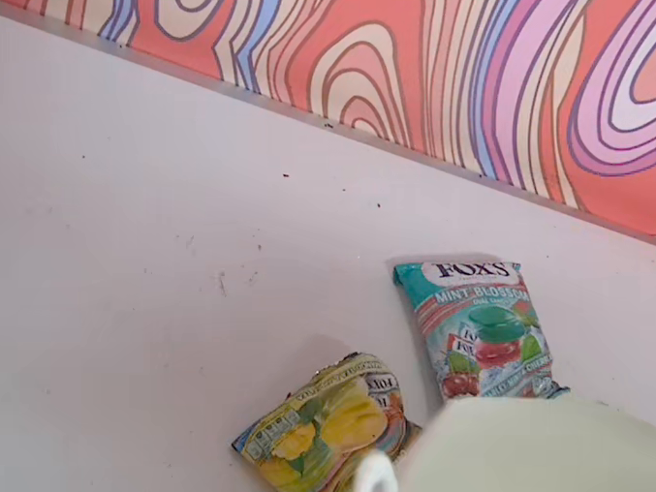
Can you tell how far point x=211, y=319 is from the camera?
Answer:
49.6 centimetres
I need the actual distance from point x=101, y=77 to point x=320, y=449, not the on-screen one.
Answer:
36.9 centimetres
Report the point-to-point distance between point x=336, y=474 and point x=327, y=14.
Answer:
40.1 centimetres
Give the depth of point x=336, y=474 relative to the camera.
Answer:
42.2 centimetres
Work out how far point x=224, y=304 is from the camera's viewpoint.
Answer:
50.7 centimetres
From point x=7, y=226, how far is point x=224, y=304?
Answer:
16.5 centimetres
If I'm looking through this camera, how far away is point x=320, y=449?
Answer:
43.1 centimetres
